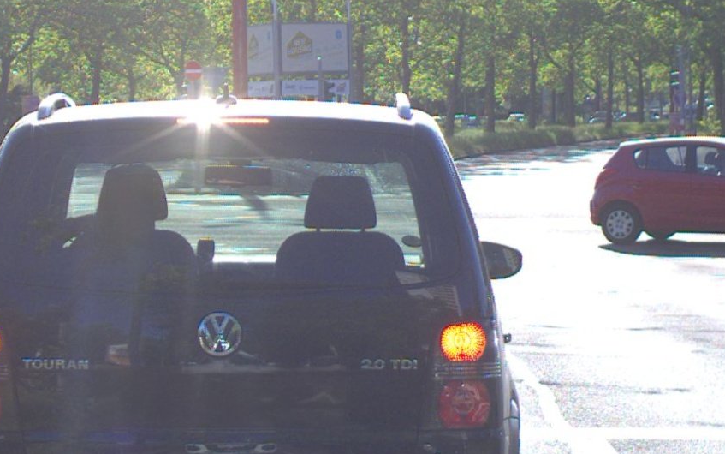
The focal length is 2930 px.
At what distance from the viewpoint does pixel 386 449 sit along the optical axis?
804 cm

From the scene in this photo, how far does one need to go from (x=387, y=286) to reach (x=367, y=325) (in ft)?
0.40

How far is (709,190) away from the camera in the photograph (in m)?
40.8

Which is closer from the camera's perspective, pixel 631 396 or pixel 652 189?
pixel 631 396

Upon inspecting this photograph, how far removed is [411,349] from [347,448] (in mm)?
331

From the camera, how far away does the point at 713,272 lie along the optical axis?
3386 cm

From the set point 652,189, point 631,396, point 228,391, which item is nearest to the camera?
point 228,391

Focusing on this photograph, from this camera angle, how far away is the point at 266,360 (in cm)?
798

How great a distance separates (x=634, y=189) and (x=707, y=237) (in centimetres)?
138

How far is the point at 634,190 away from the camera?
41326 millimetres

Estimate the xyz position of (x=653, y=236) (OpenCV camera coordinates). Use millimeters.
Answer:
(4211, 144, 42477)

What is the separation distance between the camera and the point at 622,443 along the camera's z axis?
14668 millimetres

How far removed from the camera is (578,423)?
1564 cm

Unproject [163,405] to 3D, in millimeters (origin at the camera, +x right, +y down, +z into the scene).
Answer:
(-546, 487, 8074)

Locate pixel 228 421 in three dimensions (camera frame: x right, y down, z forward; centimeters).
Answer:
(-37, 53, 801)

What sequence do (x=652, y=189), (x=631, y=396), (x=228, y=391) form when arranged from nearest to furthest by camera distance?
(x=228, y=391)
(x=631, y=396)
(x=652, y=189)

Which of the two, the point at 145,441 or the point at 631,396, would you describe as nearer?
the point at 145,441

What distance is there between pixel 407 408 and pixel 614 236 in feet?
110

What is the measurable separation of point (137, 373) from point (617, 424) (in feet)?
25.8

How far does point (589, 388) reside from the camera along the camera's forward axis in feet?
59.1

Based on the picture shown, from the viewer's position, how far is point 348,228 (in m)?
8.14

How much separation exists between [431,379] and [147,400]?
2.78 ft

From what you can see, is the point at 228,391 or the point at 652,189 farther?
the point at 652,189
